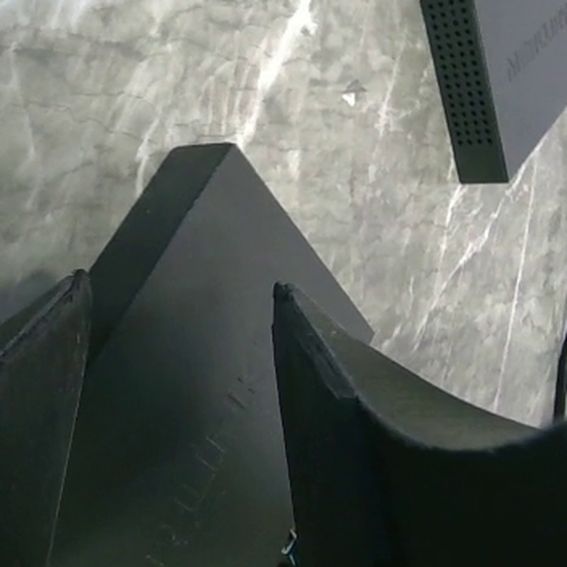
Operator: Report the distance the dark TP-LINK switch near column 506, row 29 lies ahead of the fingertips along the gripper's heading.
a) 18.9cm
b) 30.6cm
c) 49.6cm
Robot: a)
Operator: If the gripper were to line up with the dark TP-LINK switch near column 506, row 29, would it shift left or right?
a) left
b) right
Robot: b)
